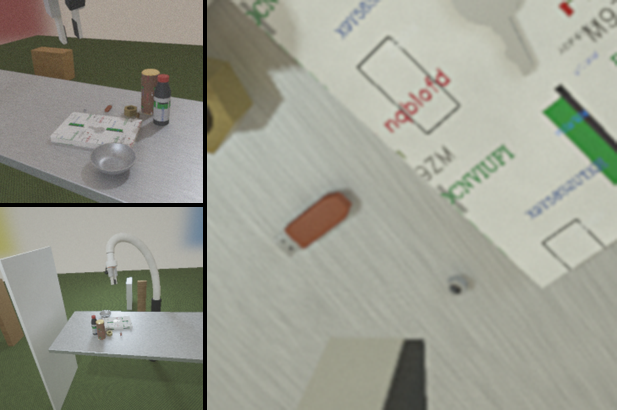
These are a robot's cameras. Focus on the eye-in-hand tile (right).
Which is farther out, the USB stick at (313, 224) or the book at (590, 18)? USB stick
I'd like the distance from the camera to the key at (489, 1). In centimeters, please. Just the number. 35.4
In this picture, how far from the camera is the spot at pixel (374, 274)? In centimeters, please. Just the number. 47.9
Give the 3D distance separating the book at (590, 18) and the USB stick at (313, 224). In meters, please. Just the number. 0.182
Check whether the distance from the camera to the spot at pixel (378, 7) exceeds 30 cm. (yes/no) yes
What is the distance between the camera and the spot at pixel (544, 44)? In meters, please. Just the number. 0.360
